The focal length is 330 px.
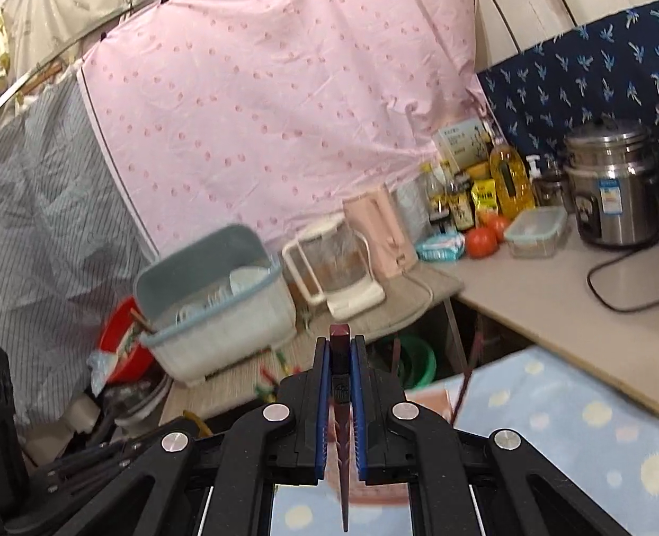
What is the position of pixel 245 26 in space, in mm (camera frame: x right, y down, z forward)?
(-273, -760, 807)

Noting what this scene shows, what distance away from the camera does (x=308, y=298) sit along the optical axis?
2.773 ft

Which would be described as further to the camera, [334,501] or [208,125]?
[208,125]

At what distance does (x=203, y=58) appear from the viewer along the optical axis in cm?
80.0

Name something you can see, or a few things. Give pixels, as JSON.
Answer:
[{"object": "dark red chopstick", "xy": [341, 441]}]

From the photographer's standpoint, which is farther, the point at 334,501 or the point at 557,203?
the point at 557,203

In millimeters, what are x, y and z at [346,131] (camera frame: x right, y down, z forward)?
(51, -425, 966)

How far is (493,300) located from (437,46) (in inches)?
34.57

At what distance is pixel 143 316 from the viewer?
0.79 m

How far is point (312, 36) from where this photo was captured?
34.80 inches

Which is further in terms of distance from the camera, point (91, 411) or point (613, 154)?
point (91, 411)

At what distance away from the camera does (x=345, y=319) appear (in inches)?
31.01

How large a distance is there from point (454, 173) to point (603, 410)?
0.93 metres

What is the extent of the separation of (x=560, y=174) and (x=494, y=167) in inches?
8.90

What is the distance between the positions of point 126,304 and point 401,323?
35.40 inches

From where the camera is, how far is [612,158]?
44.8 centimetres

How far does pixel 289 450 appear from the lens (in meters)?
0.07

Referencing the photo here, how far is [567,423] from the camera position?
0.33 m
